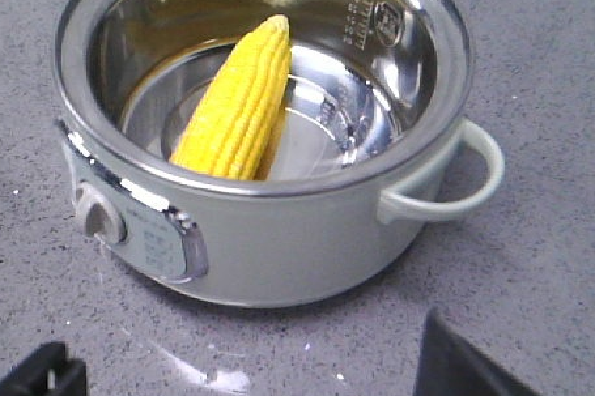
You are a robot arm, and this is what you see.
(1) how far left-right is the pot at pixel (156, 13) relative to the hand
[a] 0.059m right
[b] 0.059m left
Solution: [b] 0.059m left
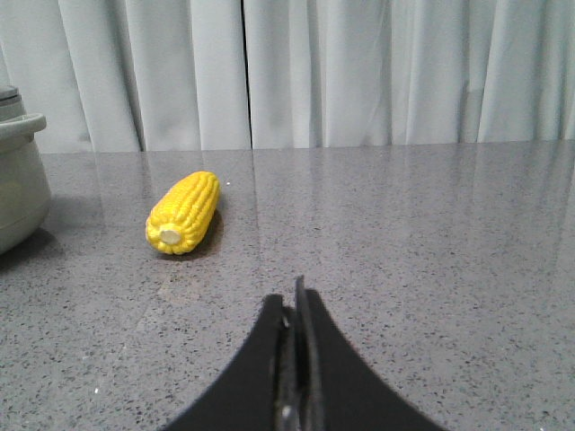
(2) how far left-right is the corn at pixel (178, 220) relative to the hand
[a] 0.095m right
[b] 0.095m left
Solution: [b] 0.095m left
